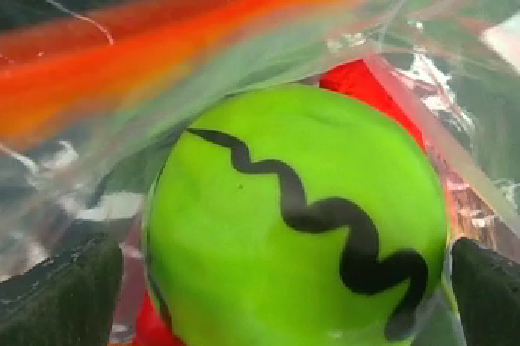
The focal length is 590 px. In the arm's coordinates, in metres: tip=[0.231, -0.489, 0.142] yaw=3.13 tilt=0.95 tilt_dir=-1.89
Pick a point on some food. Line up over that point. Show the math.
Food: at (297, 212)
Going straight down, the gripper lands at: (289, 248)
Error right in the picture ≈ -0.005 m
Error up in the picture ≈ 0.010 m
Picture right, in the arm's axes = (cos(yaw), sin(yaw)) = (cos(3.13), sin(3.13)) = (-1.000, 0.012)
Picture up, in the arm's axes = (-sin(yaw), cos(yaw)) = (-0.012, -1.000)
Move = error right × picture right + error up × picture up = -0.005 × (-1.000, 0.012) + 0.010 × (-0.012, -1.000) = (0.005, -0.010) m
Target = tip + move = (0.231, -0.489) + (0.005, -0.010) = (0.236, -0.499) m
Length of the move = √(0.005² + (-0.010)²) = 0.011 m
Already lined up (within 0.02 m)? 0.011 < 0.02, so yes
